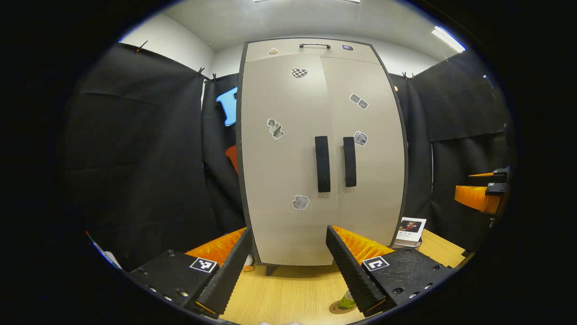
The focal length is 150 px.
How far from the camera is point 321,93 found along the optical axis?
1.187 ft

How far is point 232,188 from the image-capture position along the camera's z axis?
3.530 ft

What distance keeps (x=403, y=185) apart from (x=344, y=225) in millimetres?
238

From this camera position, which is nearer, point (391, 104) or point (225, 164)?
point (391, 104)

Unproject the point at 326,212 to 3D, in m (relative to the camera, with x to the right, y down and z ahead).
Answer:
(0.100, 0.149, 0.372)

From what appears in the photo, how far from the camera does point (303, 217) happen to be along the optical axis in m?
0.386

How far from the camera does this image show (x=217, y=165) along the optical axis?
1039 mm

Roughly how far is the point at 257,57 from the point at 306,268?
956 mm

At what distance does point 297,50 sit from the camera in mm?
387

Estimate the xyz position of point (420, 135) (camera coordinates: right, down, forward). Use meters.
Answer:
(0.958, -0.226, 0.777)

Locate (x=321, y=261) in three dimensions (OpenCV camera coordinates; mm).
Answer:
(103, 355, 380)

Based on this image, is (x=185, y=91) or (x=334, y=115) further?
(x=185, y=91)

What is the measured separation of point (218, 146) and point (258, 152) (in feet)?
2.537

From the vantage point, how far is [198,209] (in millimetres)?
858

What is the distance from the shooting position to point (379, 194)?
15.15 inches

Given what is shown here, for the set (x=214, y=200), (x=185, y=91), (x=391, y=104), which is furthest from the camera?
(x=214, y=200)

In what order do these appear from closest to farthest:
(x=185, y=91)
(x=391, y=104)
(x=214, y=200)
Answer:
(x=391, y=104), (x=185, y=91), (x=214, y=200)

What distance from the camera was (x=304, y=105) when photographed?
14.59 inches

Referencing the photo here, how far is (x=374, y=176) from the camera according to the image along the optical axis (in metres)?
0.380

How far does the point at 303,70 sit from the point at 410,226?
865 mm

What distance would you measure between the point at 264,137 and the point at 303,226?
0.958 feet

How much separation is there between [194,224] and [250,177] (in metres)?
0.759

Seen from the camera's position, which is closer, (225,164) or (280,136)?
(280,136)
